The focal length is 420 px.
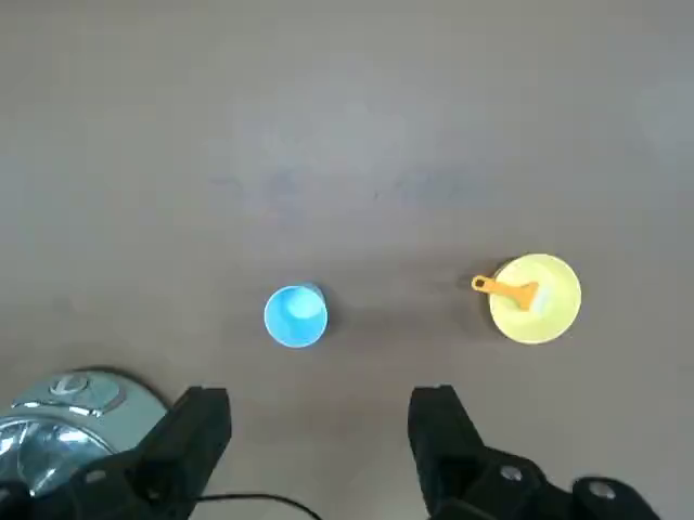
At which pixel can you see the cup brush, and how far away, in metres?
(504,289), 0.549 metres

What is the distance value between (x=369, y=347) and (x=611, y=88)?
0.473 meters

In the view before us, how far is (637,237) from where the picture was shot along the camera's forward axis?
0.574m

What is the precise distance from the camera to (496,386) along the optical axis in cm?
61.0

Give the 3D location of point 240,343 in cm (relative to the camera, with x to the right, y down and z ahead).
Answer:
(-15.8, 11.4, 60.2)

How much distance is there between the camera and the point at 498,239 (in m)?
0.575

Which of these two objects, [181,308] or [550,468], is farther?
[550,468]

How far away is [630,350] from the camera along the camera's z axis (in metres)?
0.599

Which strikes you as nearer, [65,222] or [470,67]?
[470,67]

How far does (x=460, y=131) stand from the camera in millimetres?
553

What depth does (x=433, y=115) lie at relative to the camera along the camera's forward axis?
0.550m

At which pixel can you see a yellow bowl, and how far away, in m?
(549, 309), 0.577 m

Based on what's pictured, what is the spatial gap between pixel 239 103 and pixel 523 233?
1.376 feet

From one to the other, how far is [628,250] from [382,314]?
1.156 ft

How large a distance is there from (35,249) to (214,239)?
0.833 feet

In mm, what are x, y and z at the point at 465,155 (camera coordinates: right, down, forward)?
(154, -146, 558)

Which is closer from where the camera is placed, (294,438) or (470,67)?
(470,67)

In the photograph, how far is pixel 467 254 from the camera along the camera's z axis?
22.78 inches

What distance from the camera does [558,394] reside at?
611mm
